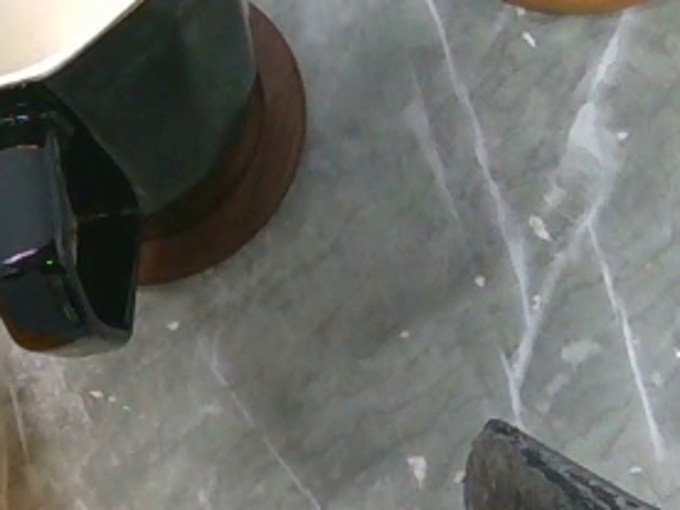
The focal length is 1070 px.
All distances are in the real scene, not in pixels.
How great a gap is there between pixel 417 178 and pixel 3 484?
13.4 centimetres

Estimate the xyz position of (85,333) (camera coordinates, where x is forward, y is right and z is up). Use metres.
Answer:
(0.181, -0.045, -0.014)

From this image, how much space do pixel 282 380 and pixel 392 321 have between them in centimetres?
3.2

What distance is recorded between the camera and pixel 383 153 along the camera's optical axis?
0.934 ft

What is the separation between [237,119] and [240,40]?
0.084ft

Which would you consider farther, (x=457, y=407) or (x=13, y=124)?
(x=457, y=407)

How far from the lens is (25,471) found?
0.266 m

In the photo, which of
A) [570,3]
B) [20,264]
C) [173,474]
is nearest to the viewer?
[20,264]

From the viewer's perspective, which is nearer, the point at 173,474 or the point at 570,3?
the point at 173,474

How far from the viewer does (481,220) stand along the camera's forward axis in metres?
0.278

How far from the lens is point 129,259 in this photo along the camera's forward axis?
219 millimetres

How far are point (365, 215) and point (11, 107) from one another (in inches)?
4.90

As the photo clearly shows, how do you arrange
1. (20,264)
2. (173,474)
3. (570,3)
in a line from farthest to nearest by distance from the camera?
(570,3) → (173,474) → (20,264)

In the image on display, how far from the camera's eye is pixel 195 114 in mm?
220

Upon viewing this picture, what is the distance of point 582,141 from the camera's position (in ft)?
0.926

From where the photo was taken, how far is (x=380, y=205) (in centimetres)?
28.0

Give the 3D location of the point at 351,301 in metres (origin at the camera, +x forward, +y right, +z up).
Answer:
(0.274, 0.002, -0.012)

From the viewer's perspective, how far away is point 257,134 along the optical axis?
274 millimetres

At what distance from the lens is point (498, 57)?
0.290 m

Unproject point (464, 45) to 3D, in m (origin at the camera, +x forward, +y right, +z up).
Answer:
(0.292, 0.032, 0.055)

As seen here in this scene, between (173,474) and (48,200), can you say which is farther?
(173,474)

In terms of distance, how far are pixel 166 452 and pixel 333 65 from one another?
113 mm

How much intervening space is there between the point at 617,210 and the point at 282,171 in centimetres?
8.4
